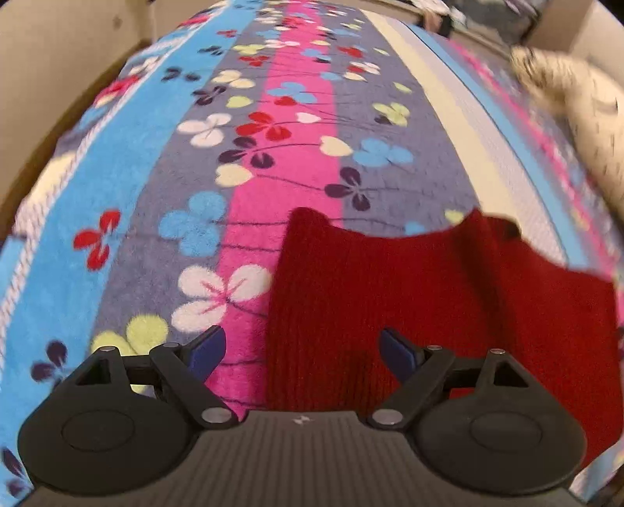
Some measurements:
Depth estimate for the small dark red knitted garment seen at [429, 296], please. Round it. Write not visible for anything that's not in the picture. 0.23 meters
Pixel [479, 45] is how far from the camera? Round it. 1.28 meters
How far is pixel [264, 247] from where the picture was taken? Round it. 0.25 meters
